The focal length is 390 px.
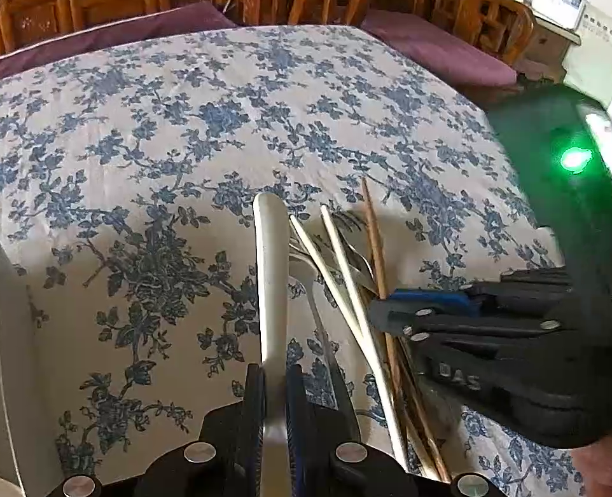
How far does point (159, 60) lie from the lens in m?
0.455

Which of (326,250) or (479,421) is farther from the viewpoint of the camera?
(326,250)

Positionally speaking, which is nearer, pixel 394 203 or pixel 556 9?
pixel 394 203

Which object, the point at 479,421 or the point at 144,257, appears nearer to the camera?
the point at 479,421

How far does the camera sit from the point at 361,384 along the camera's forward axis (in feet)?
0.677

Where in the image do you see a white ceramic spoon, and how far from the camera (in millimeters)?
(271, 292), 122 millimeters

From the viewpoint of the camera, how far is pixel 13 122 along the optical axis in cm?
33.6

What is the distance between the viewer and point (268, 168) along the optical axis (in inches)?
12.59

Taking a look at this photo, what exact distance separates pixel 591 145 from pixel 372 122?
0.337m

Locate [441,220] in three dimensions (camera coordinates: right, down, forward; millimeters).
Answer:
(112, -24, 310)

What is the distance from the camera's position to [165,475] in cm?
6.5

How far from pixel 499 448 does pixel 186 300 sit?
20.9 centimetres

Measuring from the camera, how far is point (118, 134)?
1.085 ft

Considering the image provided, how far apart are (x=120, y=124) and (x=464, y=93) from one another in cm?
91.7

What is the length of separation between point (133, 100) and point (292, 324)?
0.310 meters

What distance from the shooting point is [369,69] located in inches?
20.06

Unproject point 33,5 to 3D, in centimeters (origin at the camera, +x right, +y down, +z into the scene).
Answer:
(-75.2, -72.7, 75.5)

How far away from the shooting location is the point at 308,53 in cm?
52.0
